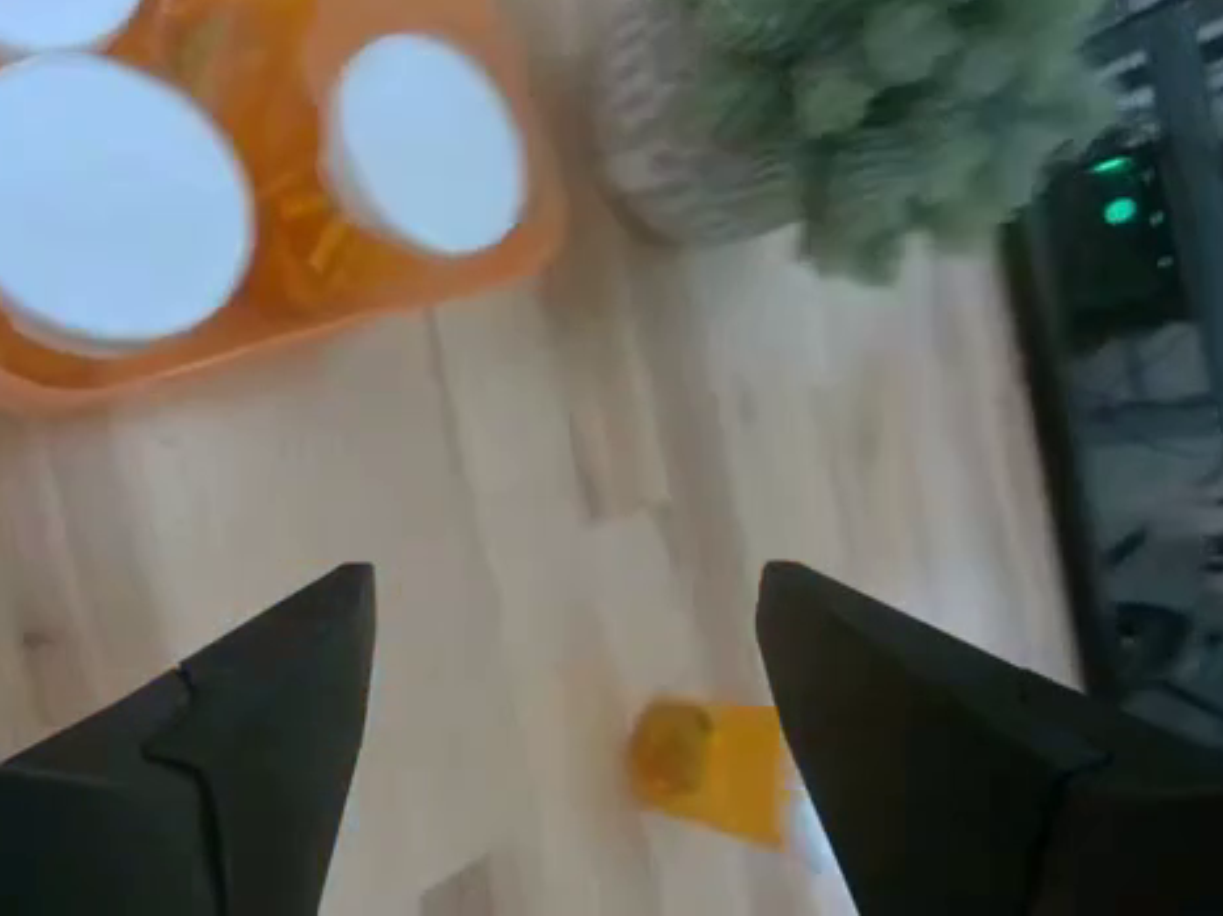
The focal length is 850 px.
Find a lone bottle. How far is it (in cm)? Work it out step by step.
Pixel: (712, 757)
Edges: (701, 822), (739, 708)
Size in pixels = √((739 - 701)² + (822 - 708)²) = 120 px
True size ≈ 3.7 cm
Distance from the camera = focal length × true size / size in pixels = 850 × 3.7 / 120 = 26.2 cm
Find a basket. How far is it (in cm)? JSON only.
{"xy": [250, 326], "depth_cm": 20.7}
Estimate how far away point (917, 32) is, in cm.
21.1
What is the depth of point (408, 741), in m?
0.227
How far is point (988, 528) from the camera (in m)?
0.464
